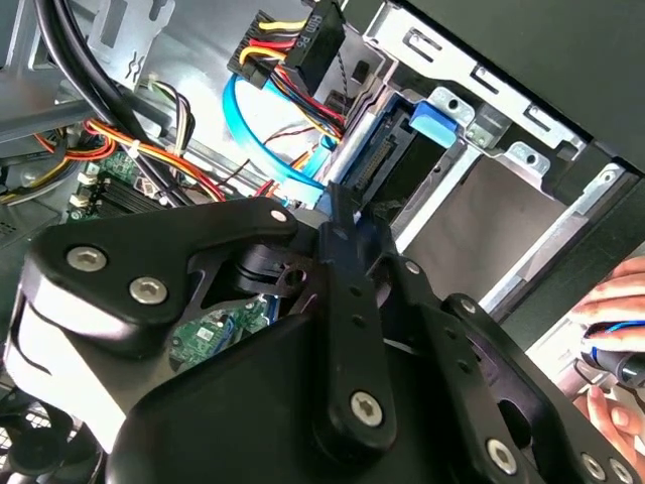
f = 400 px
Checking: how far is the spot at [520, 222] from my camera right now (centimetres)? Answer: Looks like 18.4 cm.
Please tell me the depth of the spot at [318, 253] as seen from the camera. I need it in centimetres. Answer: The spot at [318, 253] sits about 10.8 cm away.
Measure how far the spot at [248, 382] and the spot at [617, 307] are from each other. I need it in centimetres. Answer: approx 35.2 cm
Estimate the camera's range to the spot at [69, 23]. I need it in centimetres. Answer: I'd estimate 16.2 cm.
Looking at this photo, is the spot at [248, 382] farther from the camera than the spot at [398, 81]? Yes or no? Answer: no
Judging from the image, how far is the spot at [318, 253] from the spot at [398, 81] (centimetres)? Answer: About 8.3 cm, straight-line.
